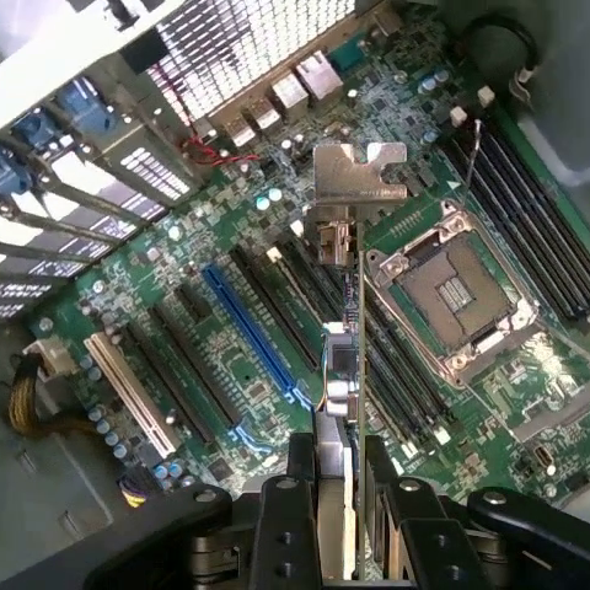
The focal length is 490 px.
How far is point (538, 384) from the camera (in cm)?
29.5
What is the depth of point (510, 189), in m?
0.294
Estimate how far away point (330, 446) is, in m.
0.134
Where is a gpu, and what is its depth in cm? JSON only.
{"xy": [341, 370], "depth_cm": 14.7}
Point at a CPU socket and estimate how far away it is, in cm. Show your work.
Position in the image: (449, 289)
Opposite edges: (414, 239), (497, 356)
Size in the image = sqrt((497 - 414)^2 + (356 - 239)^2) = 143 px
Real size: about 8.5 cm
Depth = focal length * real size / size in the image = 490 * 8.5 / 143 = 29.1 cm
